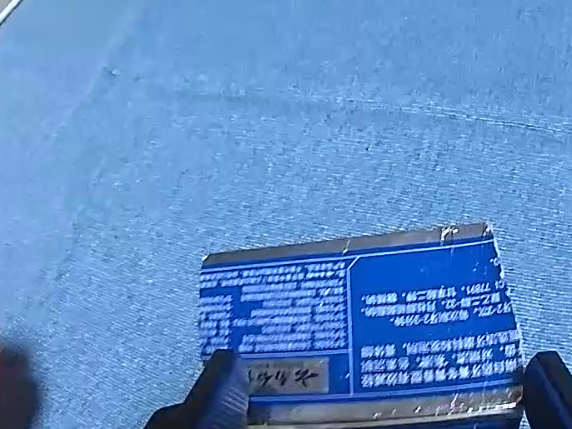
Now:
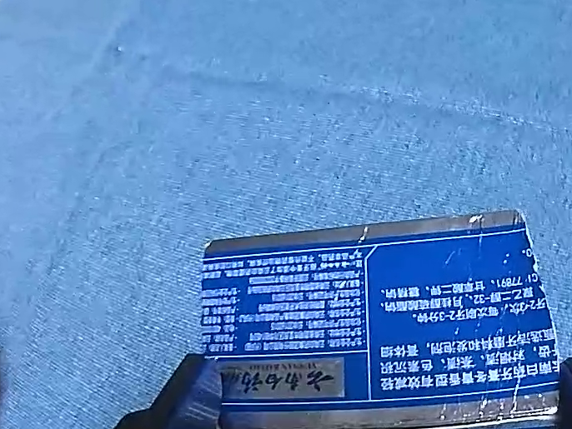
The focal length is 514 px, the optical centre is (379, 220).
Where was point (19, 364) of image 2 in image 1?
[33, 362]
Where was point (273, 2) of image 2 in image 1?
[251, 19]
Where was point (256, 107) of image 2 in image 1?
[235, 121]
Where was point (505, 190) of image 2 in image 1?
[457, 184]
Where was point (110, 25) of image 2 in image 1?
[105, 49]
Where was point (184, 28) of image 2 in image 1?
[172, 49]
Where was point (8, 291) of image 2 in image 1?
[22, 298]
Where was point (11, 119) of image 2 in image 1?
[19, 142]
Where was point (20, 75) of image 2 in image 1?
[25, 100]
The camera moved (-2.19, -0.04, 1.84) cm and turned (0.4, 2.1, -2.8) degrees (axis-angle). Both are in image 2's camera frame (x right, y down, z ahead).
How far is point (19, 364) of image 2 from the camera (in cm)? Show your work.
Same point in image 1: (33, 362)
Lens distortion: too large to triangulate
Depth by eye ~ 16.4 cm
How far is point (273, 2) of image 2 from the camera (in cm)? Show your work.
Same point in image 1: (251, 19)
Lens distortion: too large to triangulate
Depth by eye ~ 26.8 cm
